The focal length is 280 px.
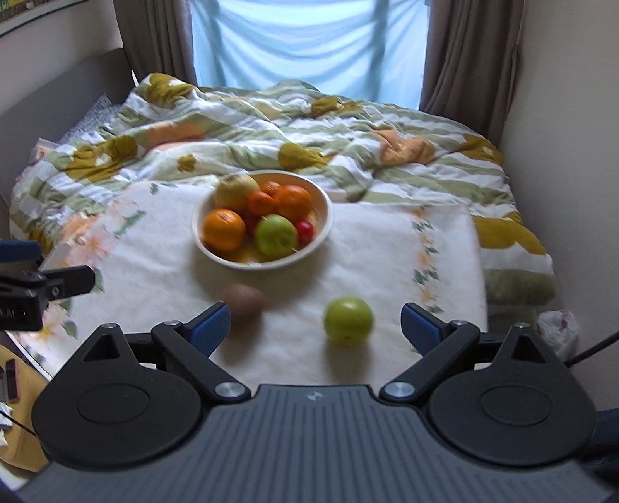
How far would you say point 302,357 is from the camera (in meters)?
0.29

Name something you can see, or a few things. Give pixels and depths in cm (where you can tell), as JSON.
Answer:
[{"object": "cream bowl", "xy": [324, 202], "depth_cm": 40.6}, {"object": "brown kiwi", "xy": [245, 300], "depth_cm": 28.9}, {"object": "white bag", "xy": [557, 327]}, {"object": "loose green apple", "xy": [347, 319], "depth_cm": 27.2}]

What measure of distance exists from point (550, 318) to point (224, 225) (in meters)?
0.82

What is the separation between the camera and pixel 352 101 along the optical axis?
3.985ft

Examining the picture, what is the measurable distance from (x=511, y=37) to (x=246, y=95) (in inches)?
51.02

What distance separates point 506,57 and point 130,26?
76.76 inches

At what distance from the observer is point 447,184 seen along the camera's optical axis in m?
0.79

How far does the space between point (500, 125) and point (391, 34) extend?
700 millimetres

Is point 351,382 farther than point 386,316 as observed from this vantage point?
No

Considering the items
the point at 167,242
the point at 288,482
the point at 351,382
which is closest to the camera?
the point at 288,482

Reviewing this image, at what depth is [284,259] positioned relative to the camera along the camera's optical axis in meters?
0.36

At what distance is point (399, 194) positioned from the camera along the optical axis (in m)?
0.77

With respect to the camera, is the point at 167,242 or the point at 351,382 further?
the point at 167,242

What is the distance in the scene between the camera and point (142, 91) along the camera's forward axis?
984 mm

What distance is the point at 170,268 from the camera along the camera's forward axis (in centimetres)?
36.1

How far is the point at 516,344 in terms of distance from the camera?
0.223 feet

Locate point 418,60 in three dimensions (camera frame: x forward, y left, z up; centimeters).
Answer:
(121.4, -54.4, 91.6)

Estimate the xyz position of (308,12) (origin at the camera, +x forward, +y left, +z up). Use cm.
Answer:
(113.4, 2.1, 114.2)
